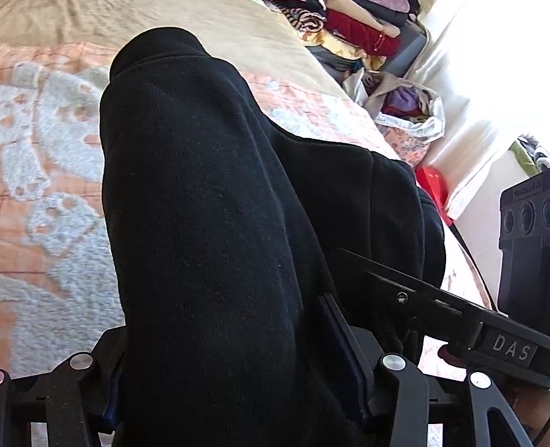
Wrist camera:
How far does the camera sit from the spot at (77,133)? Answer in a sentence.
The z-distance from the camera to the spot at (77,133) is 10.7 inches.
ok so the spot at (421,119) and the spot at (325,408), which one is further away from the camera in this shot
Answer in a sentence.
Of the spot at (421,119) and the spot at (325,408), the one with the larger depth is the spot at (421,119).
The spot at (407,22) vs the spot at (454,324), which is nearer the lens? Answer in a sentence.
Of the spot at (454,324) and the spot at (407,22), the one nearer the lens is the spot at (454,324).
